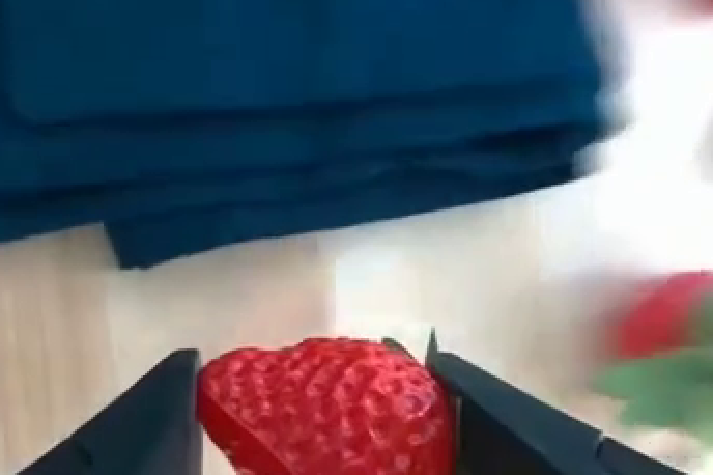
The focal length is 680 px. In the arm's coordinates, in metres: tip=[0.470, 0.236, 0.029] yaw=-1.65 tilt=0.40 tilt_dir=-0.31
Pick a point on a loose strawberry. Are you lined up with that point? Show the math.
Loose strawberry: pixel (705, 334)
Spot straight below the gripper: (332, 381)
Offset right in the image ≈ 0.077 m
Offset up in the image ≈ 0.006 m
Image right, in the arm's axes = (cos(yaw), sin(yaw)) = (cos(-1.65), sin(-1.65)) = (-0.079, -0.997)
Image up, in the arm's axes = (-sin(yaw), cos(yaw)) = (0.997, -0.079)
Move = offset right × image right + offset up × image up = 0.077 × (-0.079, -0.997) + 0.006 × (0.997, -0.079) = (0.000, -0.077) m
Goal = tip + move = (0.470, 0.236) + (0.000, -0.077) = (0.470, 0.159) m
Length of the move = √(0.000² + (-0.077)²) = 0.077 m
Lined up (within 0.02 m)? 0.077 ≥ 0.02, so no
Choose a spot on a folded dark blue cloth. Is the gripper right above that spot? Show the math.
Folded dark blue cloth: pixel (251, 61)
Spot straight below the gripper: (332, 381)
Offset right in the image ≈ -0.012 m
Offset up in the image ≈ 0.057 m
Image right, in the arm's axes = (cos(yaw), sin(yaw)) = (cos(-1.65), sin(-1.65)) = (-0.079, -0.997)
Image up, in the arm's axes = (-sin(yaw), cos(yaw)) = (0.997, -0.079)
Move = offset right × image right + offset up × image up = -0.012 × (-0.079, -0.997) + 0.057 × (0.997, -0.079) = (0.058, 0.007) m
Goal = tip + move = (0.470, 0.236) + (0.058, 0.007) = (0.528, 0.243) m
Length of the move = √(0.058² + 0.007²) = 0.058 m
Lined up (within 0.02 m)? 0.058 ≥ 0.02, so no
